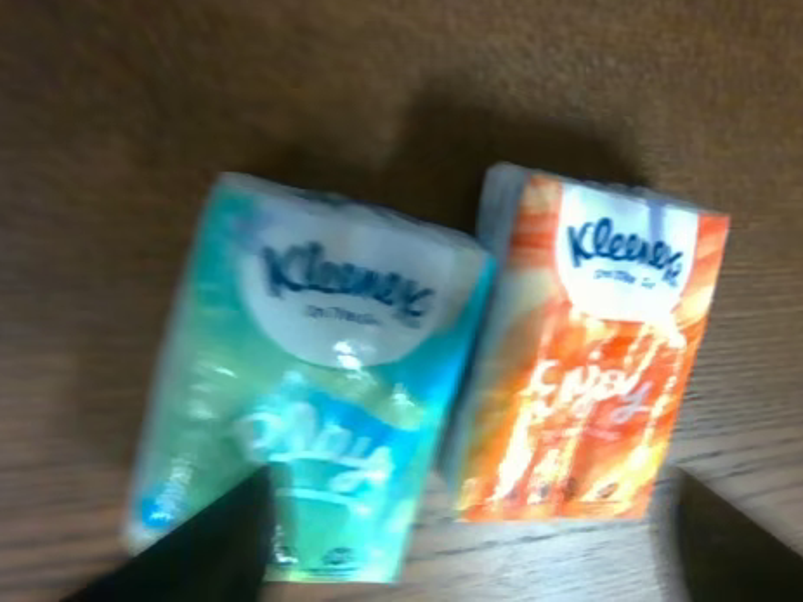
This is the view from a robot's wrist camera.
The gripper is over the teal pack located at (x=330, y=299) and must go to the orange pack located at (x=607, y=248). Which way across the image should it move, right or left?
right
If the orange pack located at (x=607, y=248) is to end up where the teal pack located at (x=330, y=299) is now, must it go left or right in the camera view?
left
